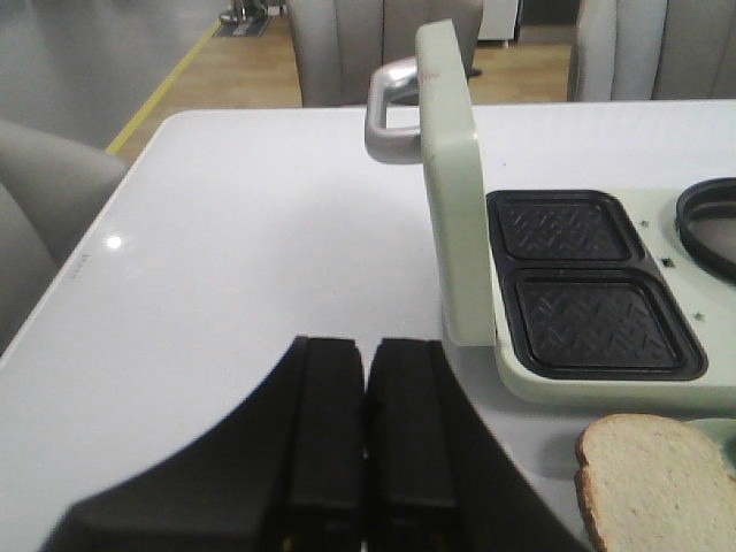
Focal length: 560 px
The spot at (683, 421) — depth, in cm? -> It's about 43.5 centimetres away.
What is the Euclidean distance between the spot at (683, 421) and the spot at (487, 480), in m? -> Roughly 0.435 metres in a straight line.
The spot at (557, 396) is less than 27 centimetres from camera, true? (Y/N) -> N
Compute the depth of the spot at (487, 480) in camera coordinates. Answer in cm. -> Depth: 7.6 centimetres.
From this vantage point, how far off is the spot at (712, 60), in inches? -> 49.9 inches from the camera.
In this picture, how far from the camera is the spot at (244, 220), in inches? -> Roughly 26.3 inches.
